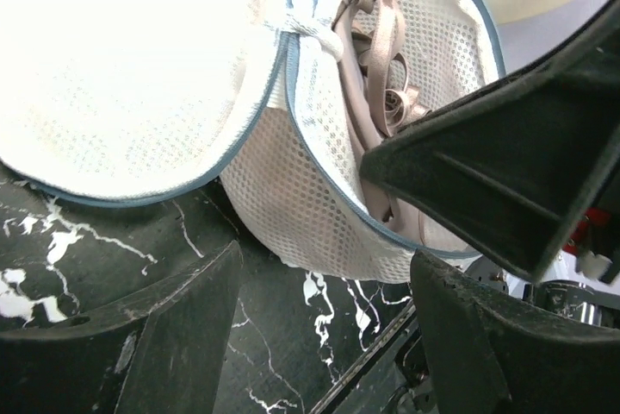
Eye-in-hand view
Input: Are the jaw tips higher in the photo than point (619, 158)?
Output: no
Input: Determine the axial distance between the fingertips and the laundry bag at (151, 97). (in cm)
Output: 6.9 centimeters
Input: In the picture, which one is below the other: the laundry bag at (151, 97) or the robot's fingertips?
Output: the robot's fingertips
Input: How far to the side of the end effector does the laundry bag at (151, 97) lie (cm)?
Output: 8.1 centimeters to the left
